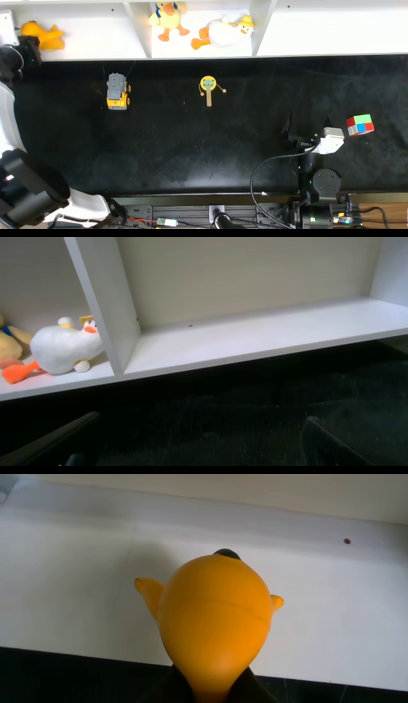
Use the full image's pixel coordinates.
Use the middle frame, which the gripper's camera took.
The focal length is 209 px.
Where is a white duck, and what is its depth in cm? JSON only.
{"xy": [64, 348], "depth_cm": 29.5}
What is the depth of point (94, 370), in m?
0.321
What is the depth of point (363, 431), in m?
0.258
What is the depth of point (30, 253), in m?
0.364
